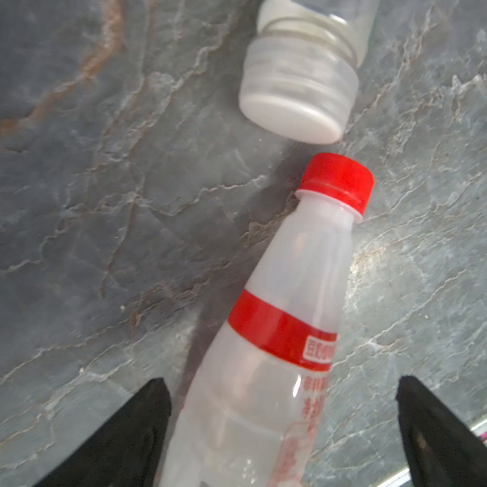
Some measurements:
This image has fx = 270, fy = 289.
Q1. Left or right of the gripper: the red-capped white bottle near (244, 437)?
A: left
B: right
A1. A

